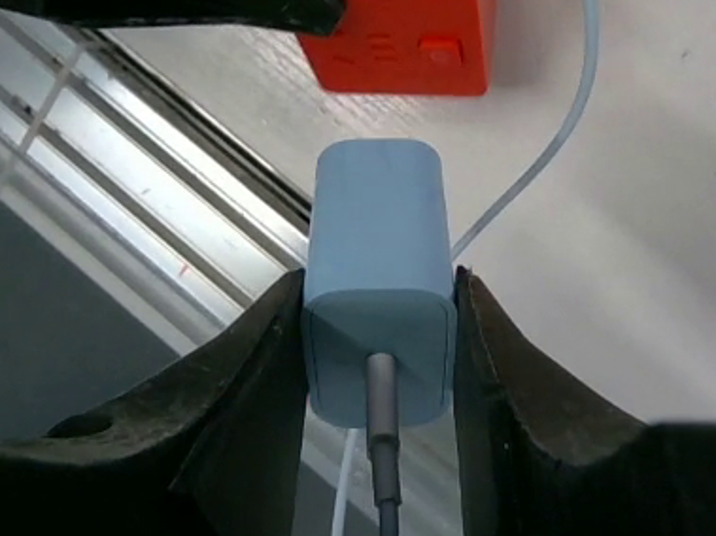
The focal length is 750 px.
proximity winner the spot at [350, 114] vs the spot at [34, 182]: The spot at [350, 114]
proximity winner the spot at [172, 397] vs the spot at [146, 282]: The spot at [172, 397]
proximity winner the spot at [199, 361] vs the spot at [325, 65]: The spot at [199, 361]
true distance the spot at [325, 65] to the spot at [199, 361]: 15.0 centimetres
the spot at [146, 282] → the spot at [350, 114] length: 12.8 centimetres
